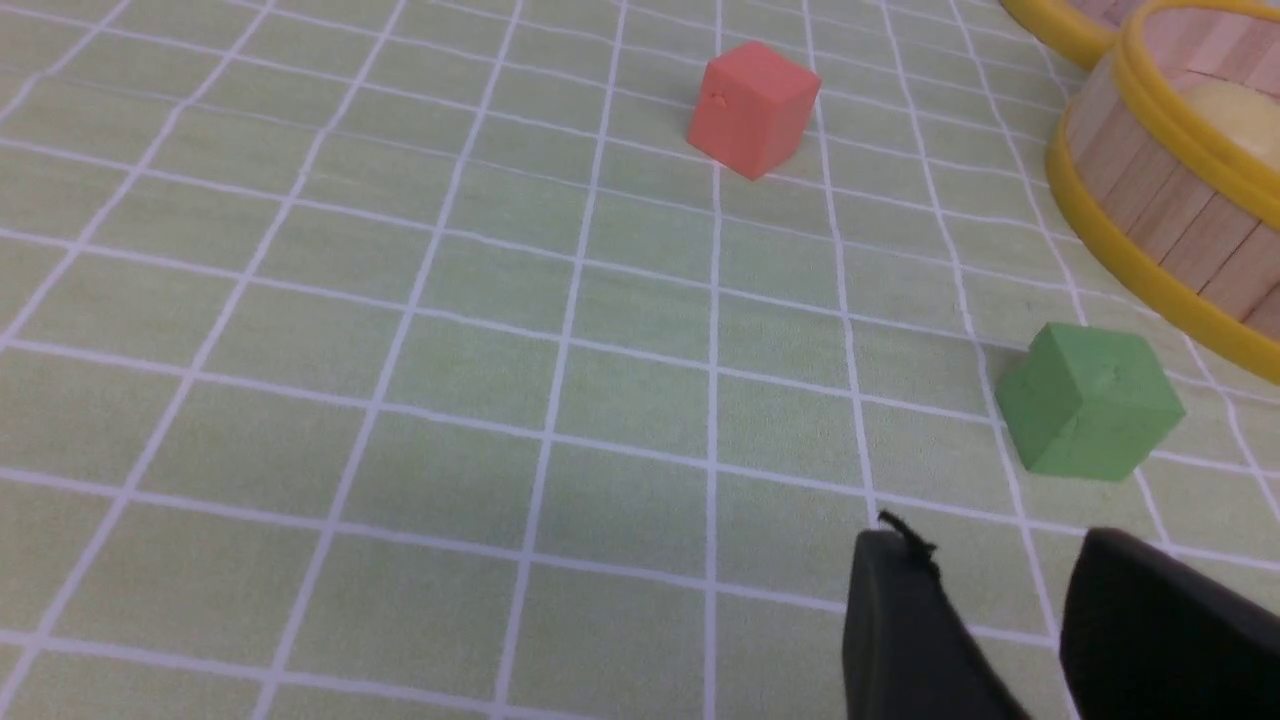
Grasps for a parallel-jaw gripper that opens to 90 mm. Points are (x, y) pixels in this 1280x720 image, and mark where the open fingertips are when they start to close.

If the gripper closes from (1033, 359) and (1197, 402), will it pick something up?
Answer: No

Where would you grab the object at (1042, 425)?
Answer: [[1014, 349], [1126, 503]]

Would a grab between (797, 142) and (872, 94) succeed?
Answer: No

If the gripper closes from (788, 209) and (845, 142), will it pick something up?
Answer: No

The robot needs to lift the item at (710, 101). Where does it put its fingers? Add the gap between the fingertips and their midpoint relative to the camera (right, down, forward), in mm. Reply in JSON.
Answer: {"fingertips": [[691, 100], [803, 166]], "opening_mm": 57, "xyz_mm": [42, -99, 374]}

